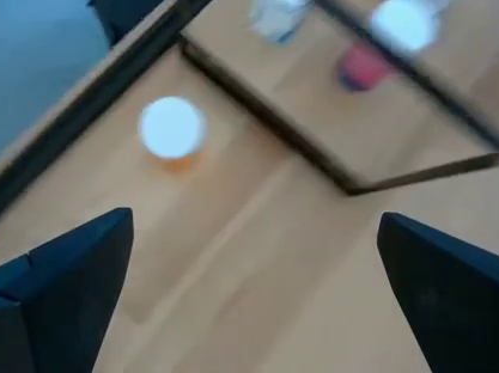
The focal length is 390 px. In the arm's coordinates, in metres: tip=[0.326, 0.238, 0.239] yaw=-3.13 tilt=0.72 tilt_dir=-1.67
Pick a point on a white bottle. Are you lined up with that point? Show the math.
White bottle: at (281, 2)
Where the gripper would land, going straight down: (209, 282)
Offset right in the picture ~ 0.039 m
Offset up in the picture ~ 0.174 m
Picture right, in the arm's axes = (cos(yaw), sin(yaw)) = (cos(-3.13), sin(-3.13)) = (-1.000, -0.012)
Picture up, in the arm's axes = (-sin(yaw), cos(yaw)) = (0.012, -1.000)
Move = offset right * picture right + offset up * picture up = 0.039 * (-1.000, -0.012) + 0.174 * (0.012, -1.000) = (-0.037, -0.174) m
Target = tip + move = (0.326, 0.238) + (-0.037, -0.174) = (0.289, 0.064) m
Length of the move = sqrt((-0.037)**2 + (-0.174)**2) = 0.178 m
Lined up (within 0.02 m)? 0.178 >= 0.02, so no
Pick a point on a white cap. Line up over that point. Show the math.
White cap: at (172, 122)
Where the gripper would land, going straight down: (209, 282)
Offset right in the picture ~ -0.033 m
Offset up in the picture ~ 0.104 m
Picture right, in the arm's axes = (cos(yaw), sin(yaw)) = (cos(-3.13), sin(-3.13)) = (-1.000, -0.012)
Picture up, in the arm's axes = (-sin(yaw), cos(yaw)) = (0.012, -1.000)
Move = offset right * picture right + offset up * picture up = -0.033 * (-1.000, -0.012) + 0.104 * (0.012, -1.000) = (0.034, -0.104) m
Target = tip + move = (0.326, 0.238) + (0.034, -0.104) = (0.360, 0.134) m
Length of the move = sqrt(0.034**2 + (-0.104)**2) = 0.109 m
Lined up to begin with (within 0.02 m)? 0.109 >= 0.02, so no
